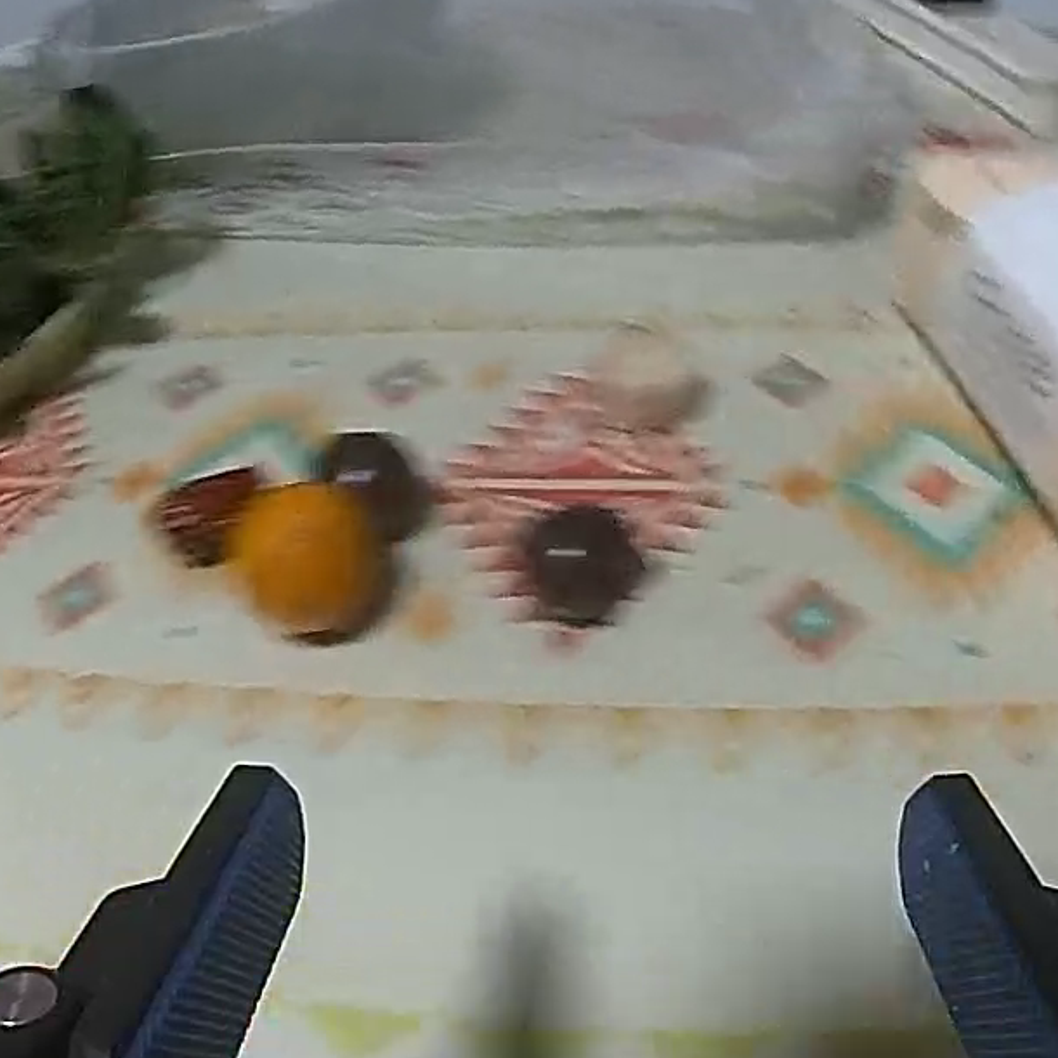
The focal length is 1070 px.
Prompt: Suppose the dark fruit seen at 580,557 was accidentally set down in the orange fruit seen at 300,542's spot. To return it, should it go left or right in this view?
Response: right

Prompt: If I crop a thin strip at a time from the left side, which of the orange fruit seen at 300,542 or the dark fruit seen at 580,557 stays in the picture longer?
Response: the dark fruit

